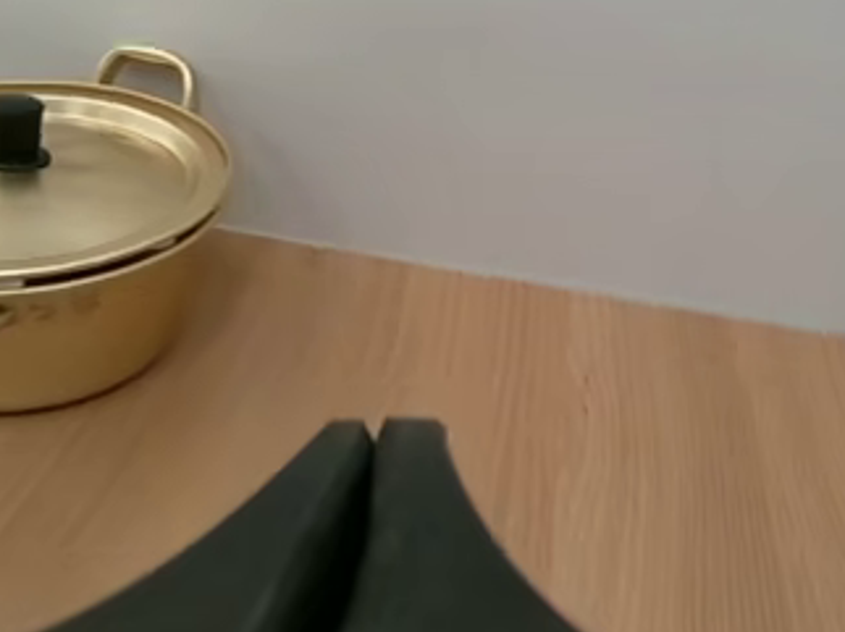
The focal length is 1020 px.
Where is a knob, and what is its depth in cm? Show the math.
Location: (9, 111)
Edge pixels: (13, 95), (13, 171)
Span in pixels = 171 − 95 = 76 px
Actual span ≈ 2.9 cm
Depth = focal length × actual span / span in pixels = 1020 × 2.9 / 76 = 38.9 cm
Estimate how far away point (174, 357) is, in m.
0.426
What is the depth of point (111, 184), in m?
0.399
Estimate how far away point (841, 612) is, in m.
0.355
